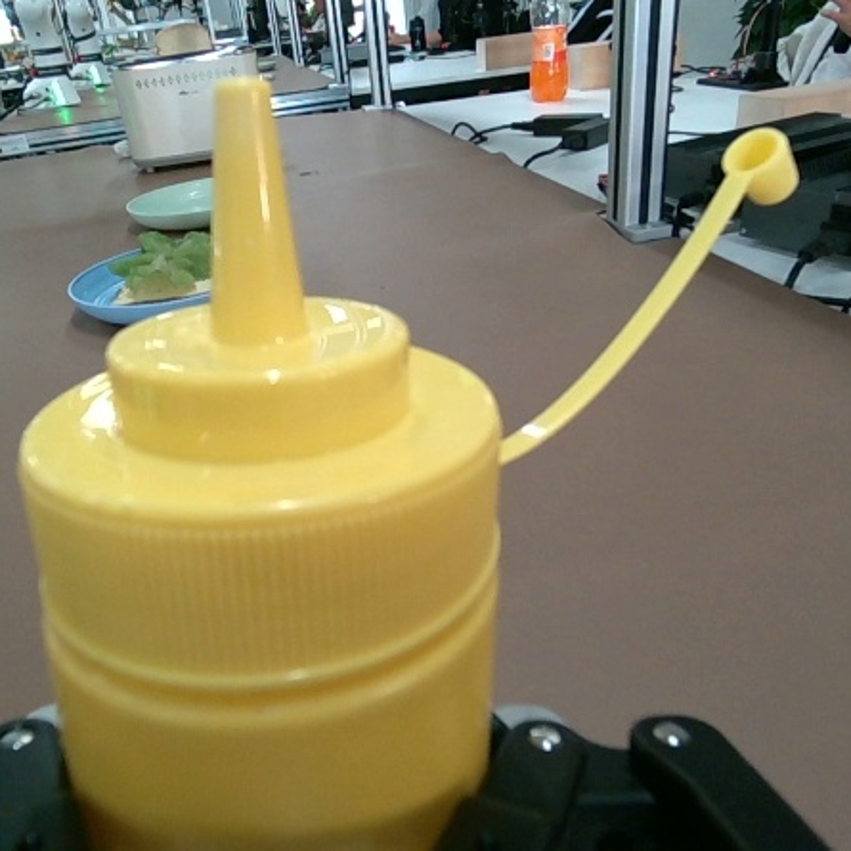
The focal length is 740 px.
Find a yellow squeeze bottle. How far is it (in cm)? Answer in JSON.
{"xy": [262, 498], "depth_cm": 6.8}
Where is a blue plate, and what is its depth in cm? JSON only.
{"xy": [92, 291], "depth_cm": 67.4}
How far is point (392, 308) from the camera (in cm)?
60.5
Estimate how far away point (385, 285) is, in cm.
65.9
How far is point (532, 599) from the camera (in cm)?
30.3
